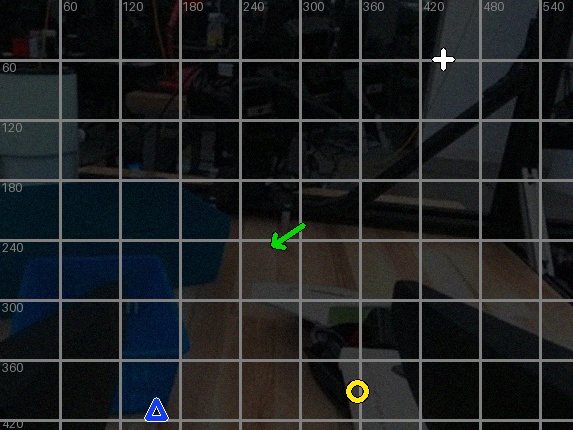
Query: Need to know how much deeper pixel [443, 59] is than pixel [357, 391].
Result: 384.4 cm.
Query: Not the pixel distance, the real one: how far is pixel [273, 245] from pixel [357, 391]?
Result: 36.1 cm.
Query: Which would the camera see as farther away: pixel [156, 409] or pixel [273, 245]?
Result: Pixel [273, 245].
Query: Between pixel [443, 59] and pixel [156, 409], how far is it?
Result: 423.6 cm.
